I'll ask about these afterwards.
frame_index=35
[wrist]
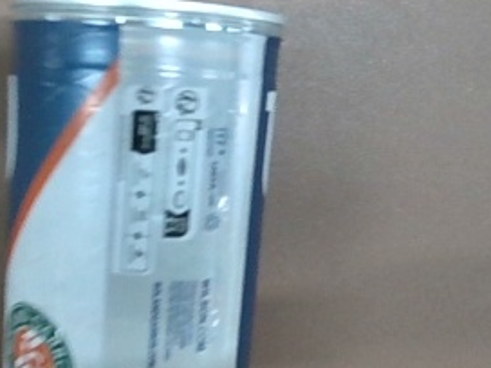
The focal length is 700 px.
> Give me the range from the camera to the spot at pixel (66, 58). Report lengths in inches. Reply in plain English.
Seen from the camera, the spot at pixel (66, 58) lies at a depth of 6.1 in.
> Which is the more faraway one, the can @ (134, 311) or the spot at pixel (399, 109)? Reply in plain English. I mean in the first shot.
Out of the can @ (134, 311) and the spot at pixel (399, 109), the one further from the camera is the spot at pixel (399, 109).
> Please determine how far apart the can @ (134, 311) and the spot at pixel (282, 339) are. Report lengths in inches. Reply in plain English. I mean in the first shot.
From the can @ (134, 311) to the spot at pixel (282, 339) it is 4.0 in.
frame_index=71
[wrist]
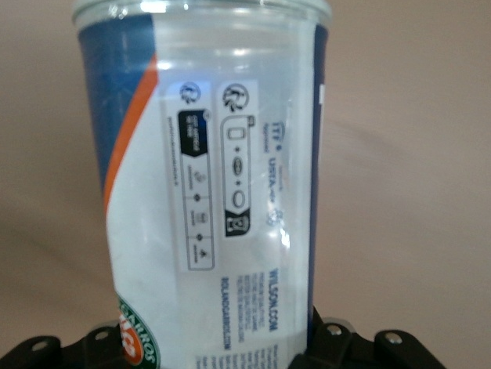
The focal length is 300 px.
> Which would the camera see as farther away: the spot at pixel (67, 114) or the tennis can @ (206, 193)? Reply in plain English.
Of the spot at pixel (67, 114) and the tennis can @ (206, 193), the one with the larger depth is the spot at pixel (67, 114).
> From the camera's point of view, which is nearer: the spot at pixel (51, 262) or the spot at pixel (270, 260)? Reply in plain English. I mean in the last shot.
From the camera's viewpoint, the closer of the spot at pixel (51, 262) and the spot at pixel (270, 260) is the spot at pixel (270, 260).
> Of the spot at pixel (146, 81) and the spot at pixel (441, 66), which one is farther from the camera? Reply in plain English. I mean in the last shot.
Of the spot at pixel (441, 66) and the spot at pixel (146, 81), the camera is farther from the spot at pixel (441, 66).
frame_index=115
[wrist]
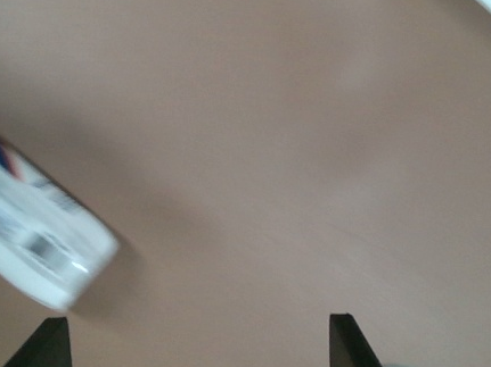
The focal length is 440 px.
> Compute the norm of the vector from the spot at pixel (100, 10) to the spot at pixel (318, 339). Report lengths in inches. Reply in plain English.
The straight-line distance between the spot at pixel (100, 10) and the spot at pixel (318, 339) is 13.6 in.
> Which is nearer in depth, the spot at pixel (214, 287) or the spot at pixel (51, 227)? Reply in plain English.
Looking at the spot at pixel (214, 287) and the spot at pixel (51, 227), the camera sits closer to the spot at pixel (51, 227).
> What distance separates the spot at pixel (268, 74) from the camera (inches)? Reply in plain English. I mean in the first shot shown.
The camera sees the spot at pixel (268, 74) at a depth of 7.0 in.
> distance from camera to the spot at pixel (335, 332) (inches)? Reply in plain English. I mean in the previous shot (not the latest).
The camera sees the spot at pixel (335, 332) at a depth of 4.3 in.
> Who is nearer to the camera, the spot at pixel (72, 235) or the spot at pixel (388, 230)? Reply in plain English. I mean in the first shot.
Of the spot at pixel (72, 235) and the spot at pixel (388, 230), nearest the camera position is the spot at pixel (72, 235).
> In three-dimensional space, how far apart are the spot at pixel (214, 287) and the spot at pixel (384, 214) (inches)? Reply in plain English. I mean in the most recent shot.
As the crow flies, the spot at pixel (214, 287) to the spot at pixel (384, 214) is 6.4 in.
